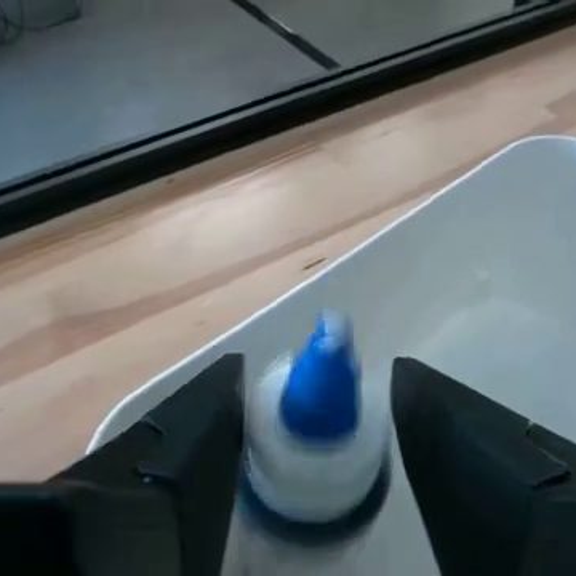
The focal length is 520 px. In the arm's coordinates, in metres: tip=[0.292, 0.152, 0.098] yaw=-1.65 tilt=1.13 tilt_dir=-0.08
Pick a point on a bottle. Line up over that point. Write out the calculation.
Bottle: at (317, 423)
Spot straight below the gripper: (307, 545)
Offset right in the image ≈ -0.004 m
Offset up in the image ≈ -0.016 m, ignoring height (the point only appears above the landing spot because of the viewpoint)
Image right, in the arm's axes = (cos(yaw), sin(yaw)) = (cos(-1.65), sin(-1.65)) = (-0.079, -0.997)
Image up, in the arm's axes = (-sin(yaw), cos(yaw)) = (0.997, -0.079)
Move = offset right × image right + offset up × image up = -0.004 × (-0.079, -0.997) + (-0.016) × (0.997, -0.079) = (-0.016, 0.005) m
New position = tip + move = (0.292, 0.152) + (-0.016, 0.005) = (0.276, 0.157) m
Length of the move = √((-0.016)² + 0.005²) = 0.017 m
Lined up before the move (within 0.02 m)? 0.017 < 0.02, so yes
